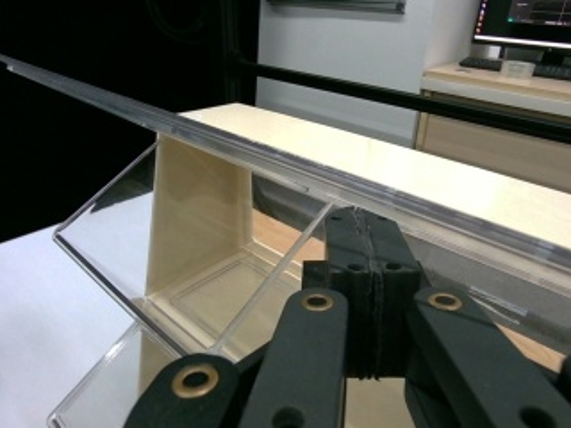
[request] Which is closer to the camera if you compare point column 409, row 134 and point column 143, row 282?
[reply] Point column 143, row 282.
[request] Depth estimate for point column 386, row 123, please. Use feet. No need to be exact.
[reply] 5 feet.
[request] Say how far point column 377, row 336 is from point column 341, row 41. Use feet. No need to be exact.
[reply] 5 feet.
[request] Pick the farther one: point column 341, row 41 or point column 377, row 336.
[reply] Point column 341, row 41.
